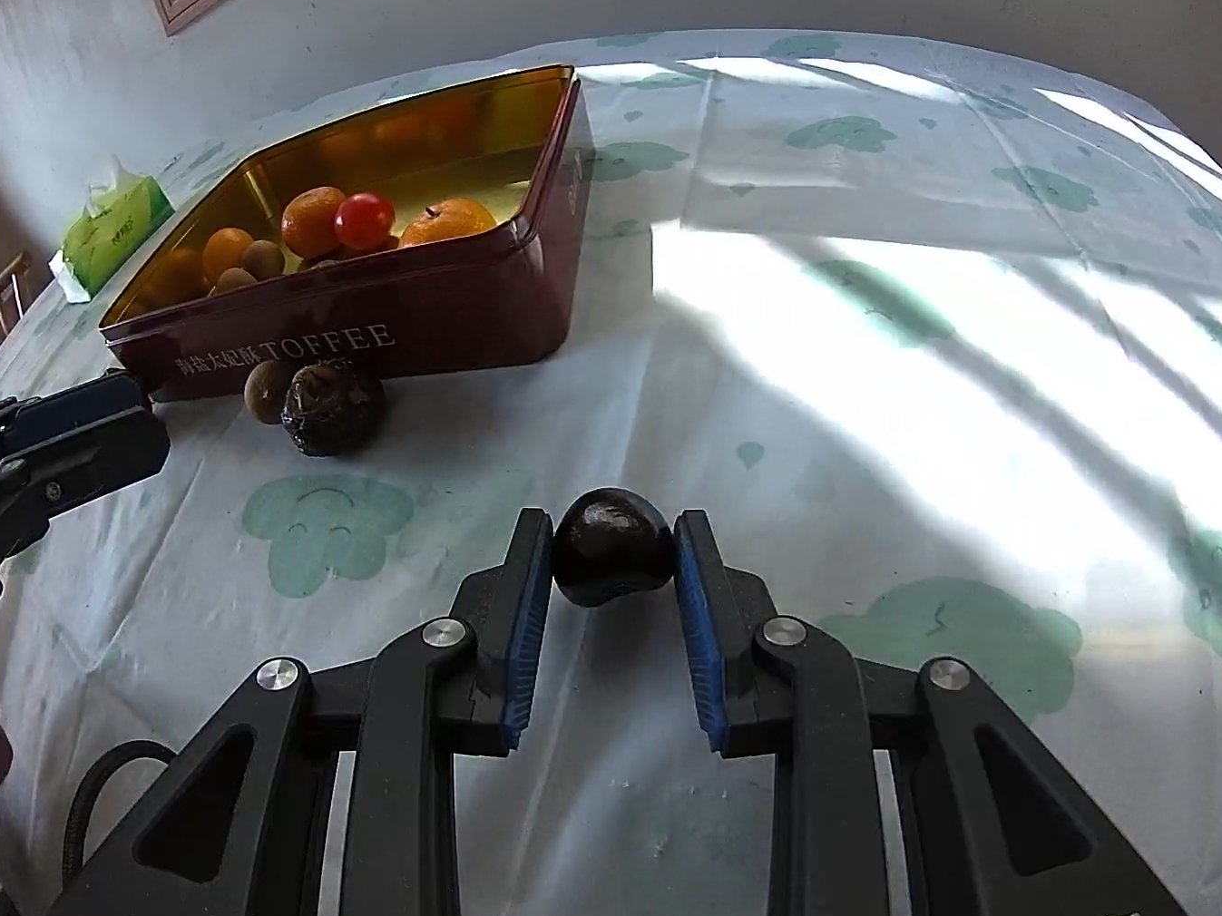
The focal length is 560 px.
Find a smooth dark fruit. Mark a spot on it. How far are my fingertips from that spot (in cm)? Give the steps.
Where the fingertips would meet: pixel (617, 538), depth ≈ 12.9 cm
Smooth dark fruit: pixel (612, 539), depth ≈ 11.1 cm
Forward = object depth - fingertip depth = 11.1 - 12.9 = -1.8 cm
Right of the fingertips ≈ -0.1 cm
Down from the fingertips ≈ -0.5 cm
Straight-line distance = sqrt(forward^2 + right^2 + down^2) = sqrt((-1.8)^2 + (-0.1)^2 + (-0.5)^2) = 1.9 cm
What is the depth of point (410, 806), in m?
0.045
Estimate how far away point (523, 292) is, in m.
0.168
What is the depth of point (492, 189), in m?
0.277
